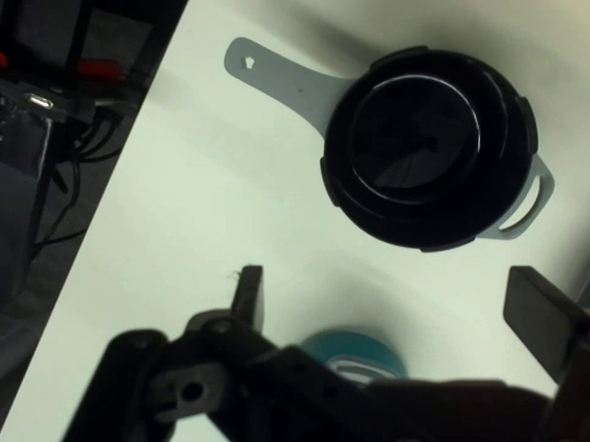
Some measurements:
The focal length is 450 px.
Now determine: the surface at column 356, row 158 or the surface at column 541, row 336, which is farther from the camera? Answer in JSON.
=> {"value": "surface at column 356, row 158"}
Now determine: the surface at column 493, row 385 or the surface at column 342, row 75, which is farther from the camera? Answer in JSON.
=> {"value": "surface at column 342, row 75"}
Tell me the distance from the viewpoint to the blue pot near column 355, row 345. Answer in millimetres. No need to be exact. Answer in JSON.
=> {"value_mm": 347}
